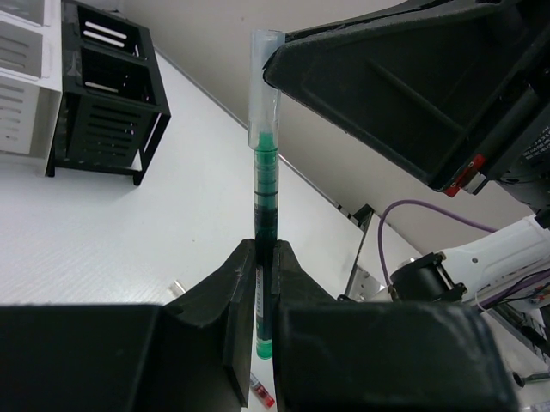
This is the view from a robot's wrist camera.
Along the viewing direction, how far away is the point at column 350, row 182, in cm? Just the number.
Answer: 76.8
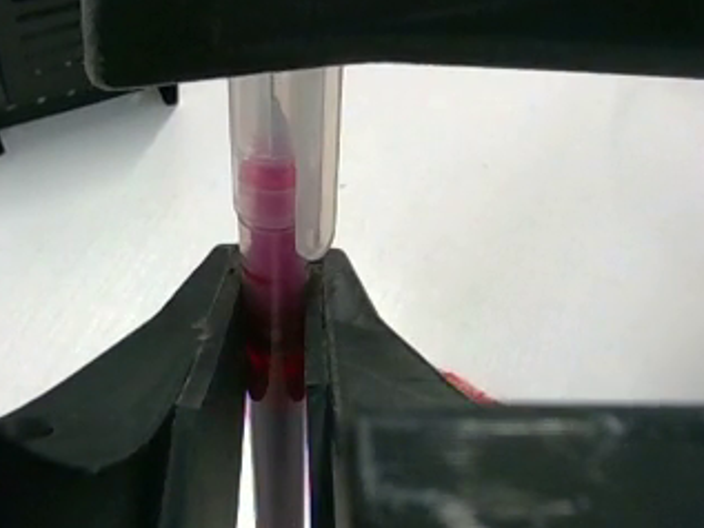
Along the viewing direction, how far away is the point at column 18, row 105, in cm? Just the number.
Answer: 44.9
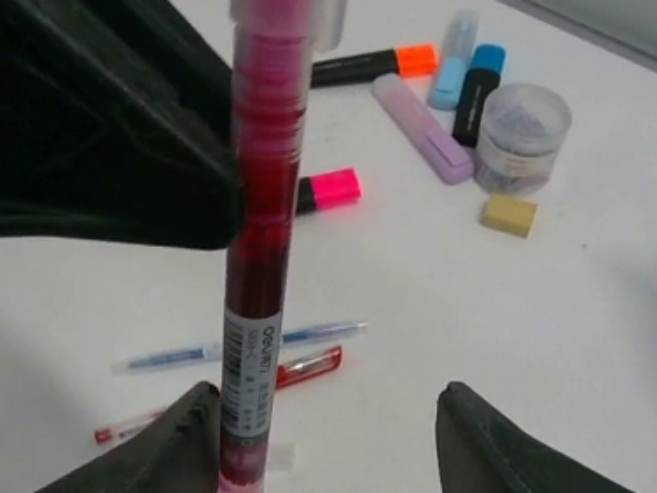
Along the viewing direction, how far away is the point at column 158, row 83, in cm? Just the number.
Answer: 9.1
